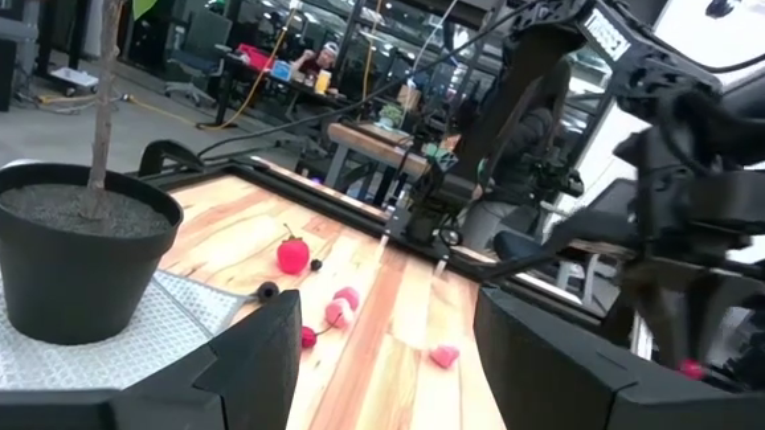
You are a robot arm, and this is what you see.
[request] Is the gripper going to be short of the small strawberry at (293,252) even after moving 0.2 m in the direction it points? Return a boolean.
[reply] true
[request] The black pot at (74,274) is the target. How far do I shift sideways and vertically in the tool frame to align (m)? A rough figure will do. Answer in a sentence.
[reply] The sideways and vertical offset from the gripper's axis to the black pot at (74,274) is 0.18 m to the left and 0.06 m down.
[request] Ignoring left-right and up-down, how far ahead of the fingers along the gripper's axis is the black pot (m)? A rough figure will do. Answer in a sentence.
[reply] To be level with the black pot, the gripper must still advance 0.15 m.
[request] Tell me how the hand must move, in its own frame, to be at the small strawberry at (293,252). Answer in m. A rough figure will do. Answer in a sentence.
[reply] In the end effector's own frame, reaching the small strawberry at (293,252) takes a move of 0.08 m to the left, 0.15 m down and 0.39 m forward.
